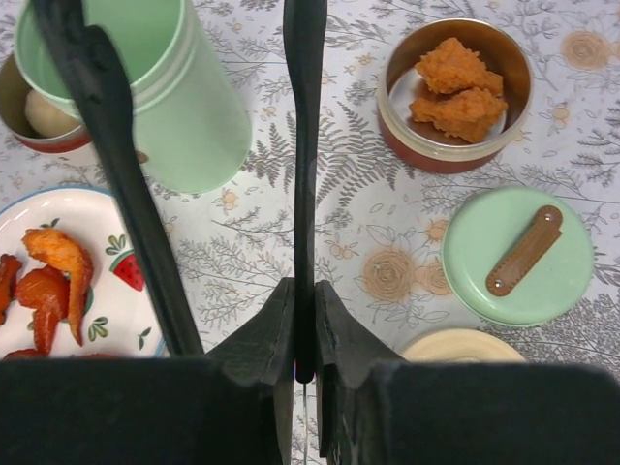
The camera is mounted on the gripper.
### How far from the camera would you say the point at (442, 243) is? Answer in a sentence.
Along the camera's viewing axis, the point at (442, 243) is 34.1 cm out.

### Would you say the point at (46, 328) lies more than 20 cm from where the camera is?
yep

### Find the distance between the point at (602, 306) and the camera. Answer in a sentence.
Seen from the camera, the point at (602, 306) lies at a depth of 31.9 cm.

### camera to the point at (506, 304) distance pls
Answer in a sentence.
The estimated depth of the point at (506, 304) from the camera is 30.5 cm.

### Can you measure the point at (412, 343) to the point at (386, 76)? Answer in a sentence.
Taking depth into account, the point at (412, 343) and the point at (386, 76) are 20.8 cm apart.

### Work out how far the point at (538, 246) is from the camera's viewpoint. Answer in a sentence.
From where the picture was taken, the point at (538, 246) is about 29.7 cm away.

